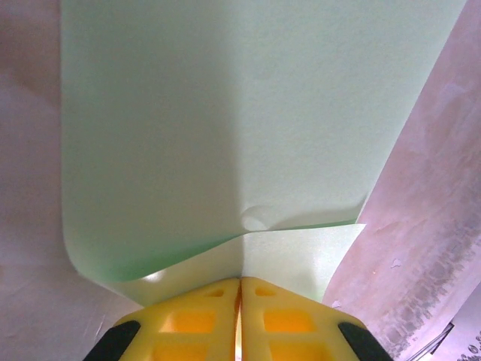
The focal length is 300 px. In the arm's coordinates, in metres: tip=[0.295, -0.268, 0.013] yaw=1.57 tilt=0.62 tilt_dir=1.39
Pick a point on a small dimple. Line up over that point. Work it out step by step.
Small dimple: pixel (255, 218)
Spot straight below the gripper: (237, 290)
Offset right in the picture ≈ 0.005 m
Offset up in the picture ≈ 0.027 m
Picture right, in the arm's axes = (cos(yaw), sin(yaw)) = (cos(1.57), sin(1.57)) = (0.001, 1.000)
Picture up, in the arm's axes = (-sin(yaw), cos(yaw)) = (-1.000, 0.001)
Move = offset right × picture right + offset up × picture up = 0.005 × (0.001, 1.000) + 0.027 × (-1.000, 0.001) = (-0.027, 0.005) m
New position = tip + move = (0.295, -0.268) + (-0.027, 0.005) = (0.268, -0.263) m
Length of the move = √((-0.027)² + 0.005²) = 0.027 m
Lined up before the move (within 0.02 m)? 0.027 ≥ 0.02, so no
